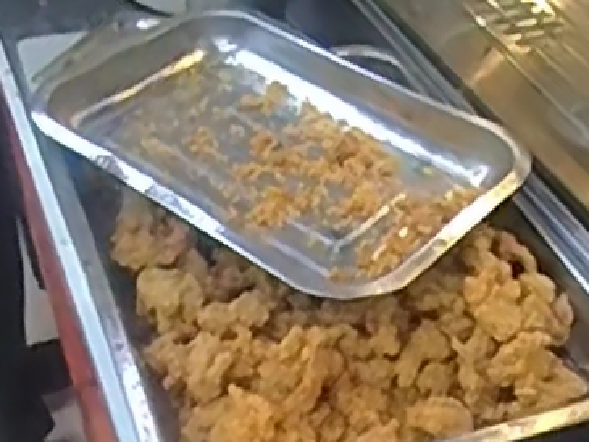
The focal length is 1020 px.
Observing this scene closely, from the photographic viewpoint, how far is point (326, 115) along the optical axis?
723 mm

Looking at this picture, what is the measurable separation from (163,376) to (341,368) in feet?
0.332

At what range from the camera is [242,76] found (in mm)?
763

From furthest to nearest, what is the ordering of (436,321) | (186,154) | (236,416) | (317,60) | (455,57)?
(455,57), (317,60), (186,154), (436,321), (236,416)

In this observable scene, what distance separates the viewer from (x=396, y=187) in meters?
0.664

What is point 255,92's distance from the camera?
2.451ft

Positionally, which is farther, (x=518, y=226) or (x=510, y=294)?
(x=518, y=226)

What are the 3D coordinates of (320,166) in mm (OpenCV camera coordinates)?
(17, -36, 679)

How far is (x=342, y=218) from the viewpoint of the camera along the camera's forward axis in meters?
0.645

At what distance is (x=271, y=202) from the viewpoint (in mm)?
656

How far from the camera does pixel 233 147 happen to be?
0.699 metres

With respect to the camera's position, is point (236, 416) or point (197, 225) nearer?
point (236, 416)

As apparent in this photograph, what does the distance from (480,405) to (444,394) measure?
21mm

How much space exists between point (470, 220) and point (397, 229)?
52mm

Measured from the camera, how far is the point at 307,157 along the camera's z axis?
689mm

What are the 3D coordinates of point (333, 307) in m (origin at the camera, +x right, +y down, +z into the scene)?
(0.023, 0.051, 0.599)

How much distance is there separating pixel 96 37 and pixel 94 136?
0.377 meters

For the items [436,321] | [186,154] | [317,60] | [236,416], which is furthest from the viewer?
[317,60]

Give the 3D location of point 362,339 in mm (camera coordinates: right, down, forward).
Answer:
(40, 69, 592)

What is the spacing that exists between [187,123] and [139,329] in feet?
0.549

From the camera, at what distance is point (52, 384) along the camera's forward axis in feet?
5.658

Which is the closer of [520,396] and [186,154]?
[520,396]

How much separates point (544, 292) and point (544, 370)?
0.051 meters
